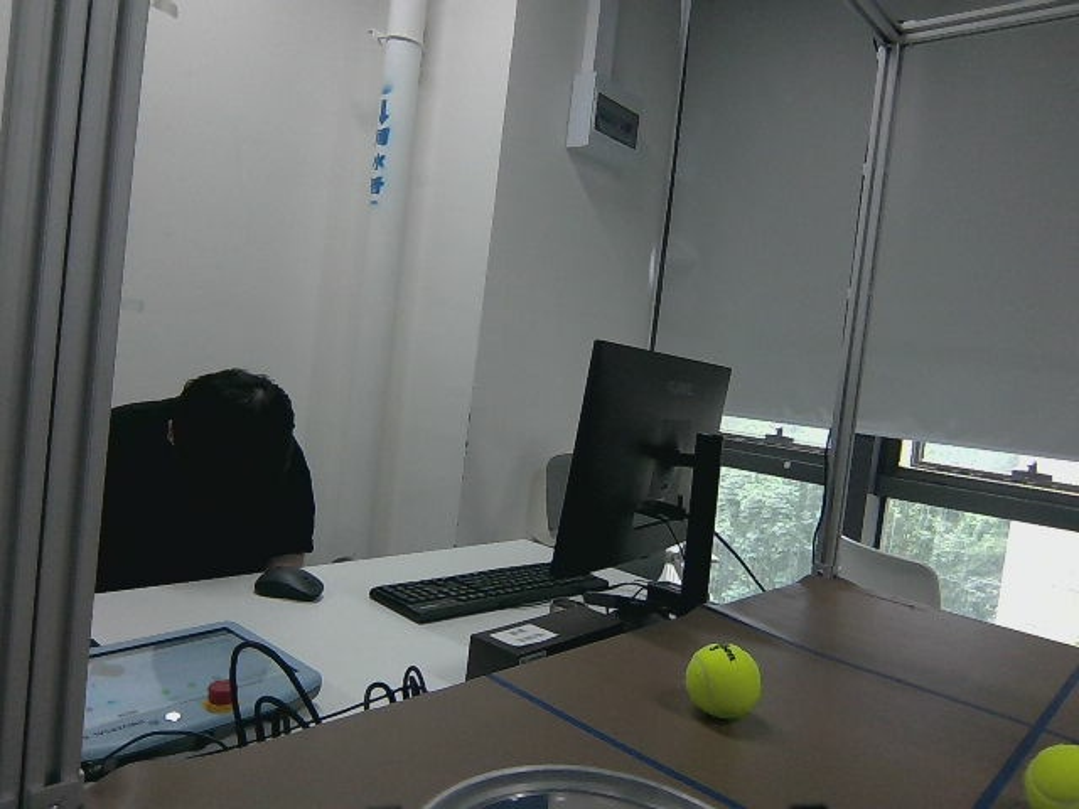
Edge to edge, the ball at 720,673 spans 6.6 centimetres.
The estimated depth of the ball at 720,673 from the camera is 71.7 centimetres.
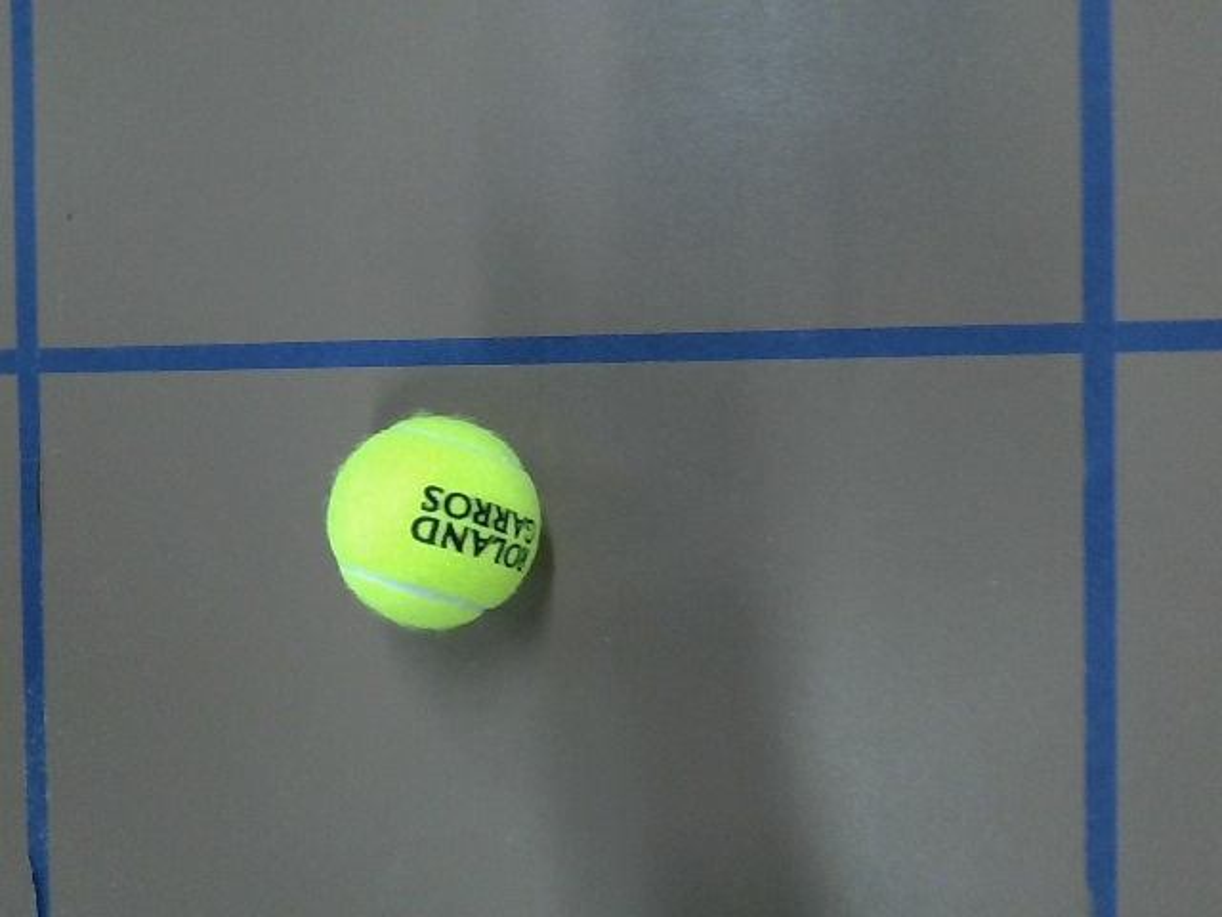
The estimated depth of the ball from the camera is 25.1 centimetres.
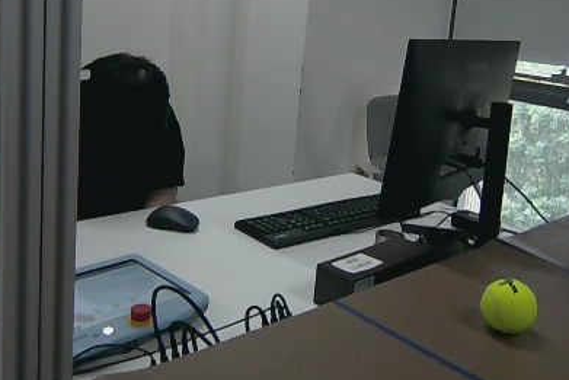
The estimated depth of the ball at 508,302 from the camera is 84.4 centimetres.
